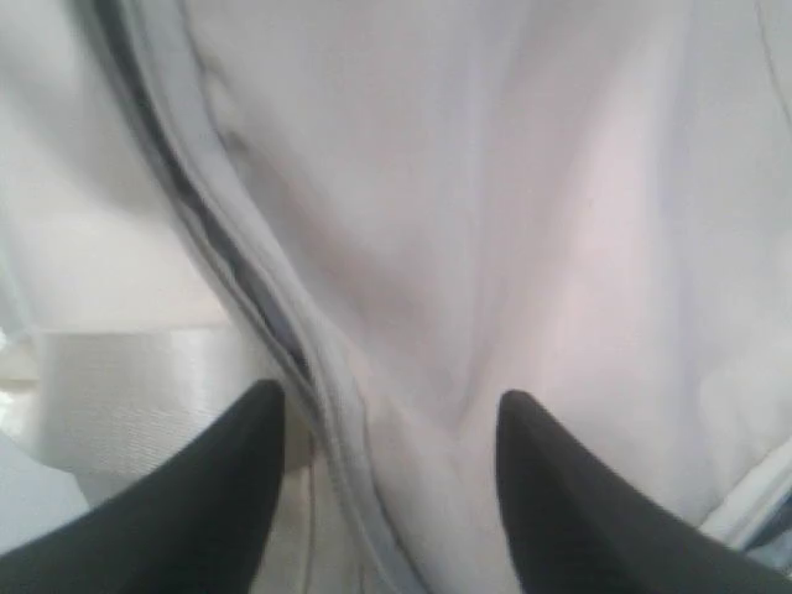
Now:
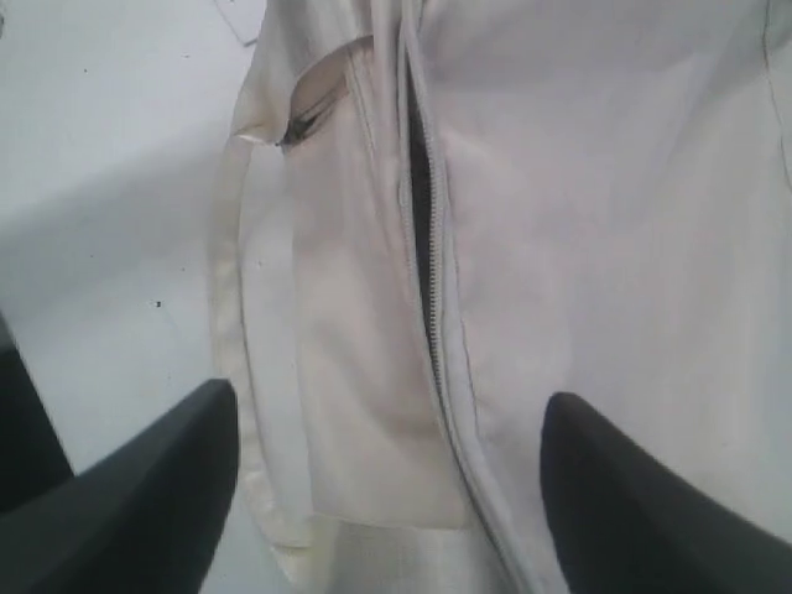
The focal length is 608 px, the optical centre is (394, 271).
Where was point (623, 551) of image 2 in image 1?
on the gripper
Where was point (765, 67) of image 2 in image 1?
out of view
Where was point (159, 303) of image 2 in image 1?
out of view
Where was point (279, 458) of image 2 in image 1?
out of view
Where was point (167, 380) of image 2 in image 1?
out of view
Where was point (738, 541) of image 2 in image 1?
on the gripper
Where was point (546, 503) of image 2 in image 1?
on the gripper
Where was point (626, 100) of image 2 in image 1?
out of view
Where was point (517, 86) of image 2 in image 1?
out of view
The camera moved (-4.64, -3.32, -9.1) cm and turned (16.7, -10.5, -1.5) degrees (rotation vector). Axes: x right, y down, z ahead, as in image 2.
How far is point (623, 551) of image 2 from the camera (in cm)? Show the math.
Same point in image 1: it moves with the camera, so can't triangulate
Estimated depth ≈ 8.4 cm
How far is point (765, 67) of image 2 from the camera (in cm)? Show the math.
Same point in image 1: out of view, so can't triangulate
Estimated depth ≈ 30.6 cm
